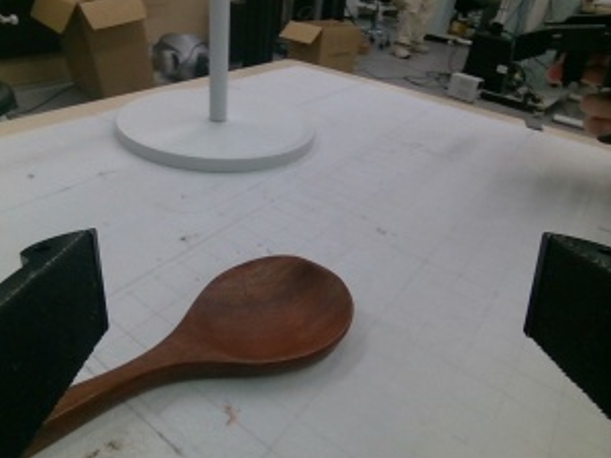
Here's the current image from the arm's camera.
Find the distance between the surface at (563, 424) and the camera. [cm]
21.8
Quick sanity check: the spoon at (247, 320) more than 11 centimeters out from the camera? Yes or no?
Yes
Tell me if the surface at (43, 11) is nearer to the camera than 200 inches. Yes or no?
Yes
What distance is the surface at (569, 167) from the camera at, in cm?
50.4
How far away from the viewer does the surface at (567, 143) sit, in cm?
57.7
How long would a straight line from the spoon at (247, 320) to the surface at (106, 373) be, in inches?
2.8
